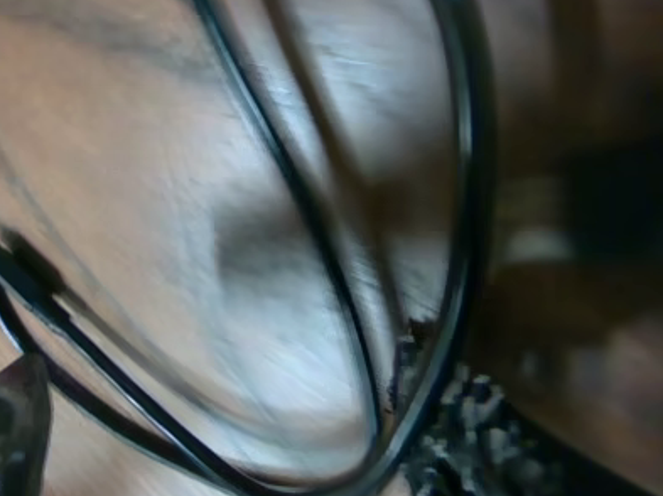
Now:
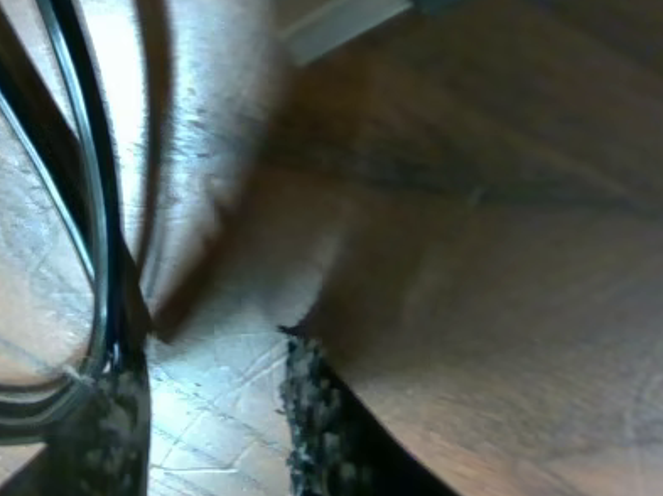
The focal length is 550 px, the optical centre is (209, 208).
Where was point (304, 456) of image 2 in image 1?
on the gripper
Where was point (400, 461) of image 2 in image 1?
on the gripper
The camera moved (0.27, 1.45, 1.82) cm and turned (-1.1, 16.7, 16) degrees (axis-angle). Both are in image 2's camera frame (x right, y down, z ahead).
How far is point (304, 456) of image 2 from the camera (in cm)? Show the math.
In image 1: it moves with the camera, so can't triangulate
Estimated depth ~ 8.8 cm
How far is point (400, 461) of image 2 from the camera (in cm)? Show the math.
In image 1: it moves with the camera, so can't triangulate
Estimated depth ~ 6.1 cm
